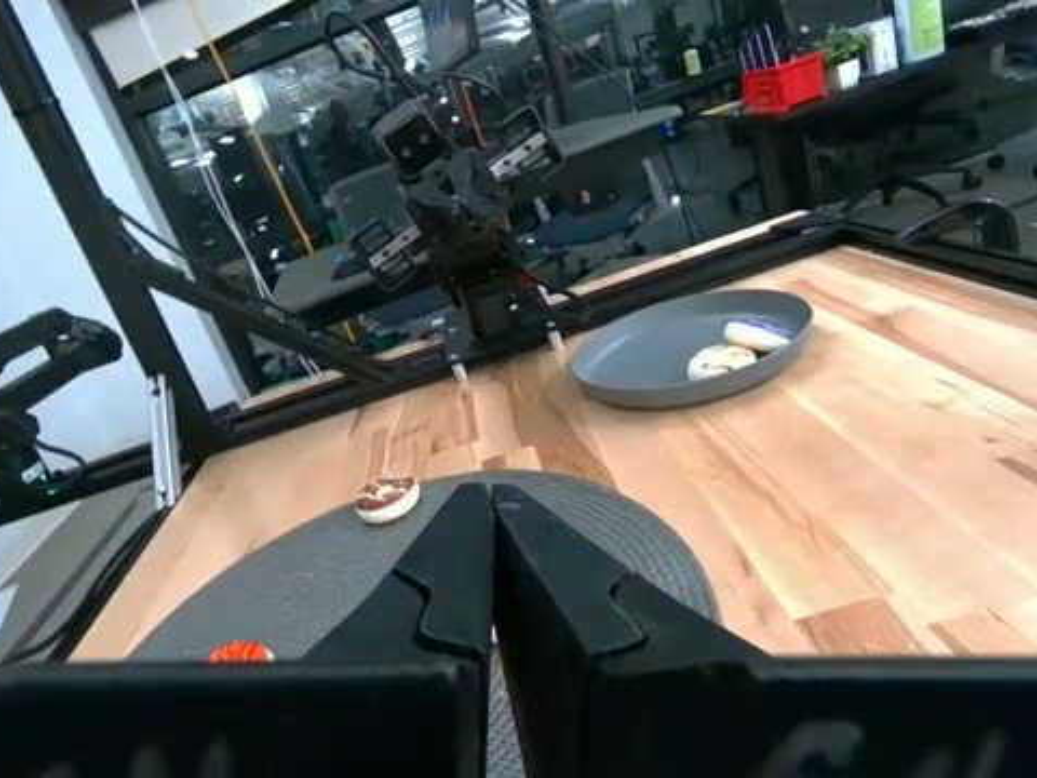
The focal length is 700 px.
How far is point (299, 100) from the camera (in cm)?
361.3
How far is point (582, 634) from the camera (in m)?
0.062
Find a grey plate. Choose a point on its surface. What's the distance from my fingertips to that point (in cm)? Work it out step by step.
Where the fingertips would meet: pixel (496, 513), depth ~ 10.9 cm
Grey plate: pixel (636, 355), depth ~ 62.3 cm
Forward = object depth - fingertip depth = 62.3 - 10.9 = 51.4 cm
Right of the fingertips ~ 17.4 cm
Down from the fingertips ~ -5.2 cm
Distance = sqrt(forward**2 + right**2 + down**2) = sqrt(51.4**2 + 17.4**2 + (-5.2)**2) = 54.5 cm
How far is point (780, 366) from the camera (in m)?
0.502
